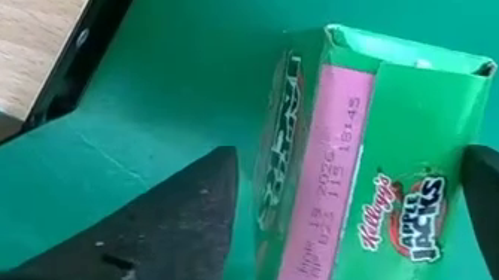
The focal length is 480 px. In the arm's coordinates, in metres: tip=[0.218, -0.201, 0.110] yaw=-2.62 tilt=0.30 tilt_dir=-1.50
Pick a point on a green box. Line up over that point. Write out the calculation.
Green box: at (371, 206)
Where the gripper would land: (363, 173)
Error right in the image ≈ 0.001 m
Error up in the image ≈ -0.005 m
Image right, in the arm's axes = (cos(yaw), sin(yaw)) = (cos(-2.62), sin(-2.62)) = (-0.867, -0.498)
Image up, in the arm's axes = (-sin(yaw), cos(yaw)) = (0.498, -0.867)
Move = error right × image right + error up × image up = 0.001 × (-0.867, -0.498) + (-0.005) × (0.498, -0.867) = (-0.003, 0.004) m
New position = tip + move = (0.218, -0.201) + (-0.003, 0.004) = (0.215, -0.197) m
Length of the move = √((-0.003)² + 0.004²) = 0.005 m
Lined up to begin with (within 0.02 m)? 0.005 < 0.02, so yes
